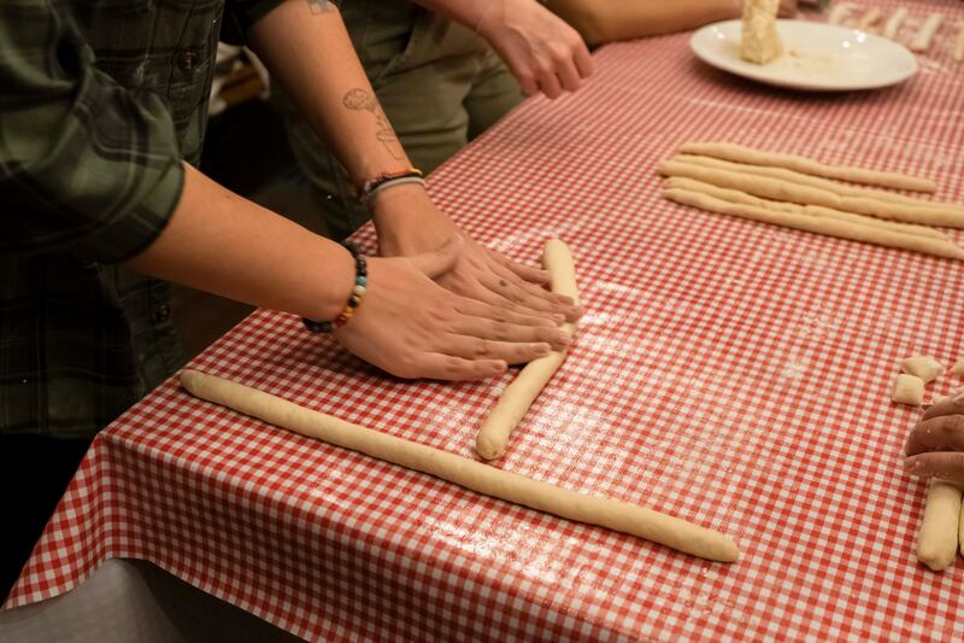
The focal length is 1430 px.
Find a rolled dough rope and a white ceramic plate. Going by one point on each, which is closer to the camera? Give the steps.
Rolled dough rope: pixel (464, 472), depth ≈ 100.1 cm
White ceramic plate: pixel (812, 57), depth ≈ 170.6 cm
Compare the depths: 100.1 < 170.6
Closer to the camera: rolled dough rope
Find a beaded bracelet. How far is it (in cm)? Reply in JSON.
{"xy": [351, 298], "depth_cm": 108.3}
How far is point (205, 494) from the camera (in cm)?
102.3
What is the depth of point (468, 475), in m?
1.000
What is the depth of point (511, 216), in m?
1.337
